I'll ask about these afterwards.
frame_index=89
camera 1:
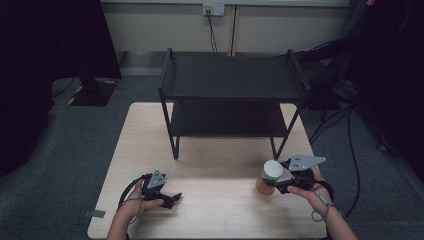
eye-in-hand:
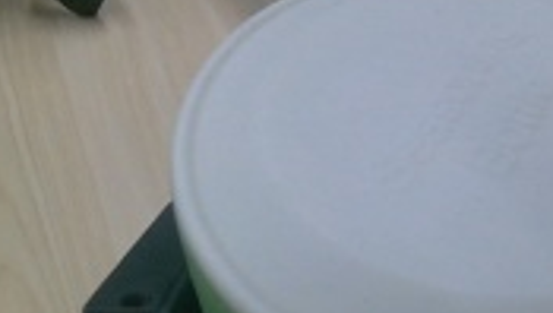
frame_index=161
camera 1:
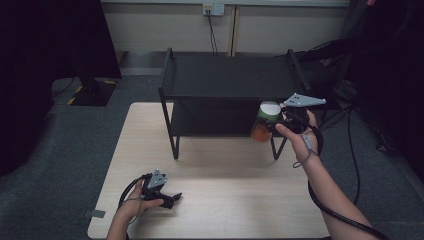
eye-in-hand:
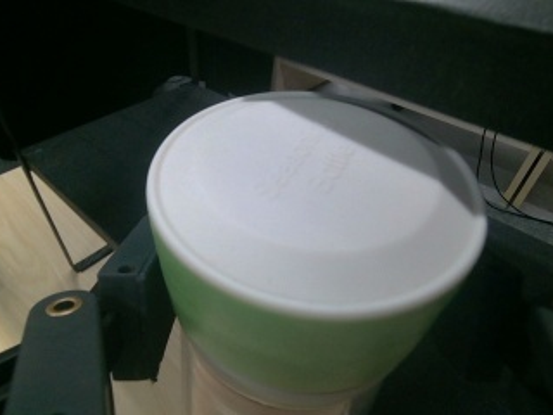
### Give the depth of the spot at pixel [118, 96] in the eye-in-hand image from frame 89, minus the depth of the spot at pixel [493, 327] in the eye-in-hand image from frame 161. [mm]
304 mm

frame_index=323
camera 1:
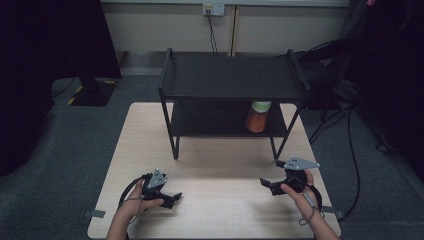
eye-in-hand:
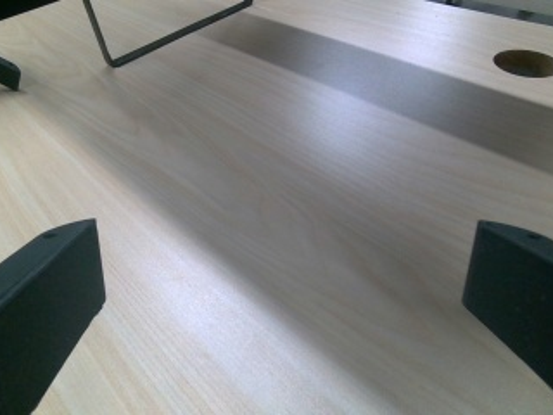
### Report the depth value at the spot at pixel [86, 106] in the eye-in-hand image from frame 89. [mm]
378 mm

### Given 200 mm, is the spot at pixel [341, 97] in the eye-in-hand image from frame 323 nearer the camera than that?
No

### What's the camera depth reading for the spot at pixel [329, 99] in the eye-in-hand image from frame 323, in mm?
370 mm

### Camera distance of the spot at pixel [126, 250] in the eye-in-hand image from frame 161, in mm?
78 mm

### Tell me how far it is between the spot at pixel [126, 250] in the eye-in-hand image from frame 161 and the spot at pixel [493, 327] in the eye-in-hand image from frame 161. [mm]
76 mm

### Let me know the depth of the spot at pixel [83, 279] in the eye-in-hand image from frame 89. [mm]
305 mm

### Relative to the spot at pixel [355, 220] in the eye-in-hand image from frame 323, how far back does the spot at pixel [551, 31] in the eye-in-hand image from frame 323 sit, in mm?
183 mm

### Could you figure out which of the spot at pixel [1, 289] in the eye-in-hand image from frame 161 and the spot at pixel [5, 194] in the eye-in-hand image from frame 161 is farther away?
The spot at pixel [5, 194] in the eye-in-hand image from frame 161

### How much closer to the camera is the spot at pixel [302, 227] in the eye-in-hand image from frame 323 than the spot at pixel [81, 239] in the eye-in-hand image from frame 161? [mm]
203 mm

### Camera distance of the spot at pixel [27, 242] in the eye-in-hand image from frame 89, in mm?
321 mm

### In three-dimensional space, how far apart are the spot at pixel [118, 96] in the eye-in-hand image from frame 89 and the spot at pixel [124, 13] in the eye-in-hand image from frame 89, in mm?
76 mm

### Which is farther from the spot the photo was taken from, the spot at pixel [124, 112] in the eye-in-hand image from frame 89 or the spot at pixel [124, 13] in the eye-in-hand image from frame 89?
The spot at pixel [124, 13] in the eye-in-hand image from frame 89

